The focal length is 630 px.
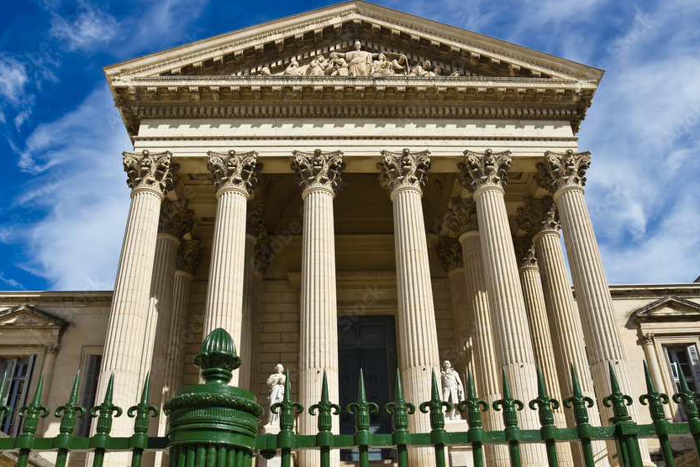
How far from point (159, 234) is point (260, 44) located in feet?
23.3

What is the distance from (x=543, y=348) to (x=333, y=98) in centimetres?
1057

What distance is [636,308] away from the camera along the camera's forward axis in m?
23.8

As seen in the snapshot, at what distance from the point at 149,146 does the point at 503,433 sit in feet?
57.7

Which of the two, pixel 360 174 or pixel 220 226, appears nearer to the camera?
pixel 220 226

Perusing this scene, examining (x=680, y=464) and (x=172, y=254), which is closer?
(x=680, y=464)

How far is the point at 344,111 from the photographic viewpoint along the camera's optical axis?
19.9m

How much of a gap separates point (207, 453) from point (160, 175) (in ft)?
54.5

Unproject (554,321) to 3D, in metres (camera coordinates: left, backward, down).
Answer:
(-6.76, -20.65, 2.90)

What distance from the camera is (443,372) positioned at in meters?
17.6

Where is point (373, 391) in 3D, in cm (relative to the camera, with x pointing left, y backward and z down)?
(-85, -2276, 569)

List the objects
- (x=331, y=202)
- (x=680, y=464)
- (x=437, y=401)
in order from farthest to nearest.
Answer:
(x=331, y=202)
(x=680, y=464)
(x=437, y=401)

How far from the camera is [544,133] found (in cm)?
1985

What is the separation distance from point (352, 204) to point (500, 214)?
8.53 m

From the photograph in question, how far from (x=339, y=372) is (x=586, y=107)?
12.5 m

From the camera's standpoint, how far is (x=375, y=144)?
19.6m

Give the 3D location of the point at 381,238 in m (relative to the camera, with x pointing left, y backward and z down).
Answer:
(-1.28, -25.08, 0.18)

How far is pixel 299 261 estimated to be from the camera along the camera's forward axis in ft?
81.5

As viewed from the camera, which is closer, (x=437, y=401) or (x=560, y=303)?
(x=437, y=401)

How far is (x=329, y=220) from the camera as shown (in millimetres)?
18348

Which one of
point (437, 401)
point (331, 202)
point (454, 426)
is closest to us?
point (437, 401)

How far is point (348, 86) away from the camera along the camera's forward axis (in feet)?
64.3

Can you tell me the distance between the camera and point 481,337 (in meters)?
19.8
